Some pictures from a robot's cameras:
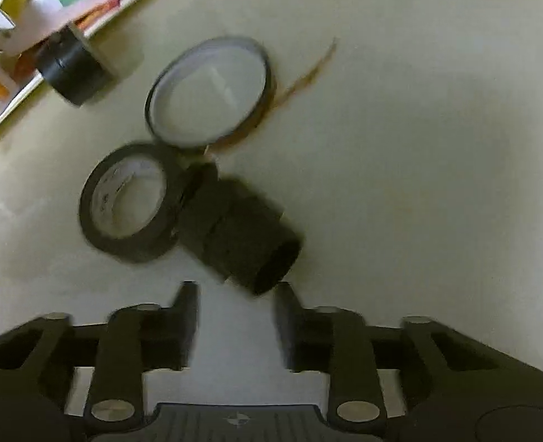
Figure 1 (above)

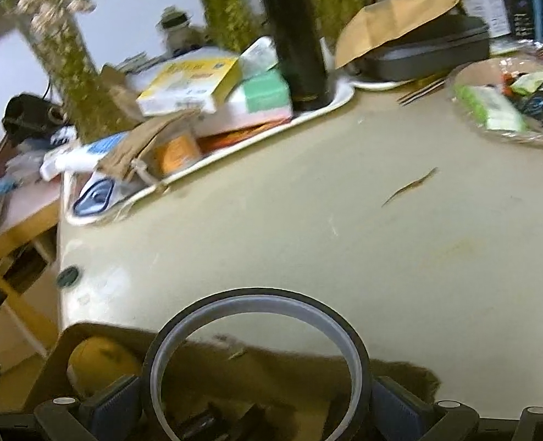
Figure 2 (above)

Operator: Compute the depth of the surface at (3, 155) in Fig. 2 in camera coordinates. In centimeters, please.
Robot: 91.8 centimeters from the camera.
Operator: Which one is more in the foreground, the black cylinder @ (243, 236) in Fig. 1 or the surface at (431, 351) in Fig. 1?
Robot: Closer: the surface at (431, 351) in Fig. 1
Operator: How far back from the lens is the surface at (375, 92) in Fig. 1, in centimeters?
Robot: About 23.4 centimeters from the camera.
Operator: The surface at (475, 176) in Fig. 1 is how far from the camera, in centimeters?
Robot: About 20.0 centimeters.
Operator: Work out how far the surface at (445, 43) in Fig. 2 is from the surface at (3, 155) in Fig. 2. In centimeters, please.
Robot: Just about 103.1 centimeters.
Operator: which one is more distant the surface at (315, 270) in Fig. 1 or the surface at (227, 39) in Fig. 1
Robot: That would be the surface at (227, 39) in Fig. 1.
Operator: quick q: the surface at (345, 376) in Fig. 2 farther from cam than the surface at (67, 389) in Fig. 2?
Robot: No.
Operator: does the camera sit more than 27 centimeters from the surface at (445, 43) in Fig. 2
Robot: Yes.
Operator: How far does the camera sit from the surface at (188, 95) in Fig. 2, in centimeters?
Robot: I'd estimate 48.7 centimeters.
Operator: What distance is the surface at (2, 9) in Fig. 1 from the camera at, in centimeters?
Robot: Roughly 25.7 centimeters from the viewpoint.
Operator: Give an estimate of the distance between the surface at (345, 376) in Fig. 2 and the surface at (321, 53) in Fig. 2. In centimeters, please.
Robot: Somewhere around 45.5 centimeters.
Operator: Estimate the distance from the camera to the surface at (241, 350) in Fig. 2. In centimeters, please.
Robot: Roughly 21.2 centimeters.
